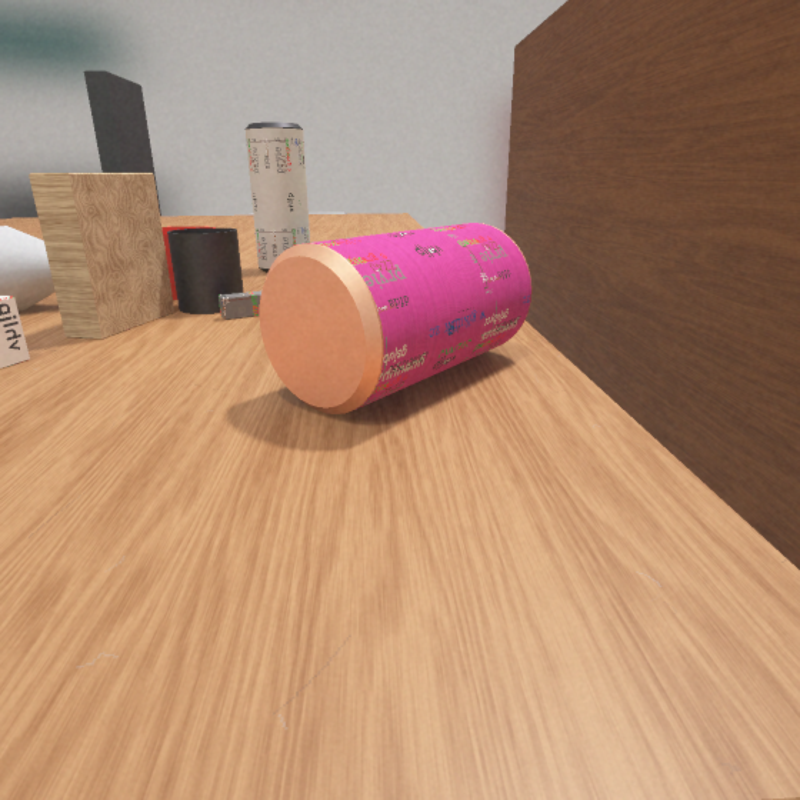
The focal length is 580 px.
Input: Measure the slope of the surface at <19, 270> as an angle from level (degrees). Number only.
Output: 87
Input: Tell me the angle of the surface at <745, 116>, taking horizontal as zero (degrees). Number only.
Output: 90
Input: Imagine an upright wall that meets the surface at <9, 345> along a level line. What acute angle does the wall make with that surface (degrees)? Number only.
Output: 0
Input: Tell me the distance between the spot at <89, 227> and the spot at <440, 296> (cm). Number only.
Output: 22.0
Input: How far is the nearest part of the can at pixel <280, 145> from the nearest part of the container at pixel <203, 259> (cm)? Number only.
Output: 12.8
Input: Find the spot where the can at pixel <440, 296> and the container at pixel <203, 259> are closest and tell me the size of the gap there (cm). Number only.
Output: 15.2
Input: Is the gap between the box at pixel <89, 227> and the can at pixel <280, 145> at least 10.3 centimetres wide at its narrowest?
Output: Yep.
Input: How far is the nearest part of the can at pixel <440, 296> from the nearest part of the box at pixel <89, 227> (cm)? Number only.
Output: 15.0
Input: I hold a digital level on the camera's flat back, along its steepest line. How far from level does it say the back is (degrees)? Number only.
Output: 69
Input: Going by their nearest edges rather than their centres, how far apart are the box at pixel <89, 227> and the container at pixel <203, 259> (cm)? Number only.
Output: 0.4
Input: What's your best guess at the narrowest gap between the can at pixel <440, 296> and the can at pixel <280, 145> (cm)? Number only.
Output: 27.2
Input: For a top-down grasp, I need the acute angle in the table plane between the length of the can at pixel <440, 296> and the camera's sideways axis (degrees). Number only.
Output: 51
